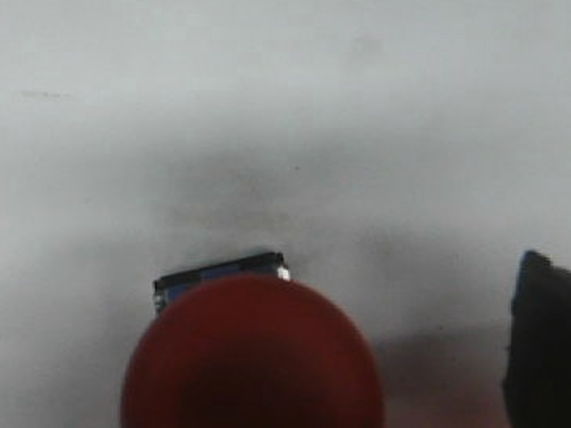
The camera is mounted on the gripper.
Q1. how far apart point (40, 86) and point (475, 22)
(in mm)
A1. 113

Q2. What is the distance between the camera and point (288, 108) (mm)?
A2. 195

Q3. Point (105, 191) — depth (mm)?
A3. 189

Q4. Estimate how far from the lens point (40, 86) is. (in mm)
A4. 188

Q5. How much distance lies between point (105, 191) and point (432, 5), point to point (mm)?
A5. 97

